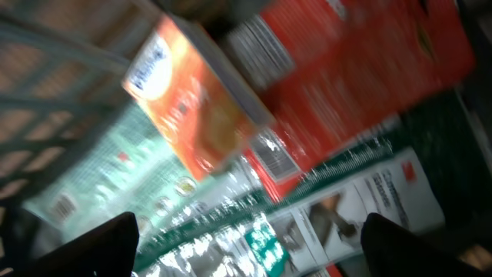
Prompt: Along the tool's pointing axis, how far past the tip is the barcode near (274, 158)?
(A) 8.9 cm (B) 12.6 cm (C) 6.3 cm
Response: (C)

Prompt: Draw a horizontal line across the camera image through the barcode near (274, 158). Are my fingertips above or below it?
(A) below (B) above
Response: (A)

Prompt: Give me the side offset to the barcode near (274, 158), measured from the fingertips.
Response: right: 1.7 cm

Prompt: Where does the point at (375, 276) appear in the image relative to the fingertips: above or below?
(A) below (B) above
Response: (A)

